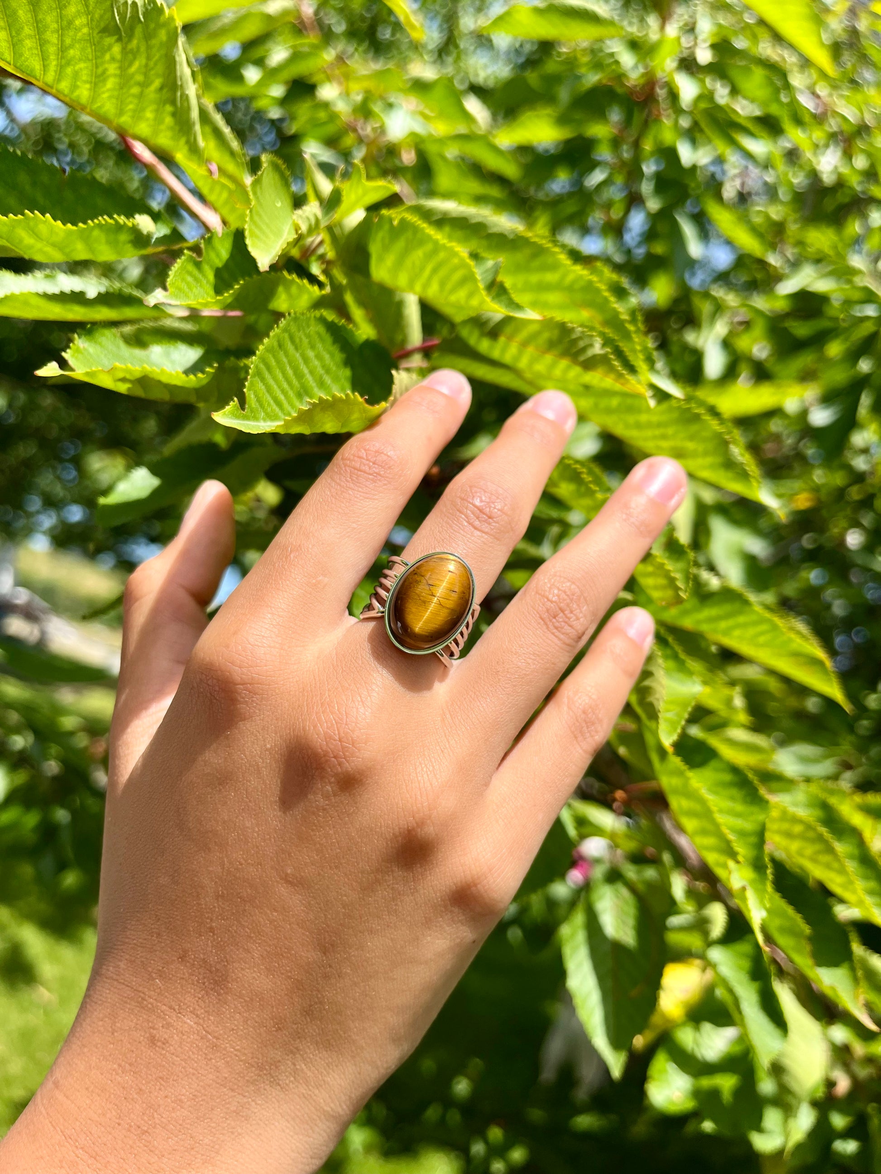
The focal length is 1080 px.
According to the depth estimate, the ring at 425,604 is 0.230 metres from the camera.
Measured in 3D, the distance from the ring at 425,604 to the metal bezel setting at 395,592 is 0.008 metres.
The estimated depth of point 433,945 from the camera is 0.233 metres.
